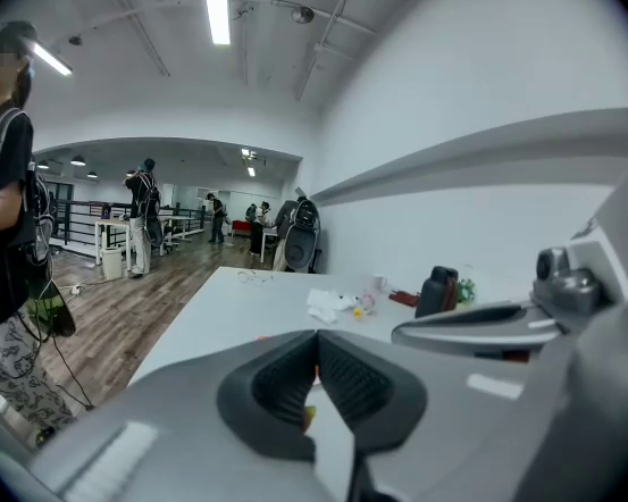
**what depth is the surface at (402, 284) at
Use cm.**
91

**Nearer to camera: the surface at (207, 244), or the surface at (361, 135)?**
surface at (361, 135)

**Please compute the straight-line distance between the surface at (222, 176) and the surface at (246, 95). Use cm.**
242

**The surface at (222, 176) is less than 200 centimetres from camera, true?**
no

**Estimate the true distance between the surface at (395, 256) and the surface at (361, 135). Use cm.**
96

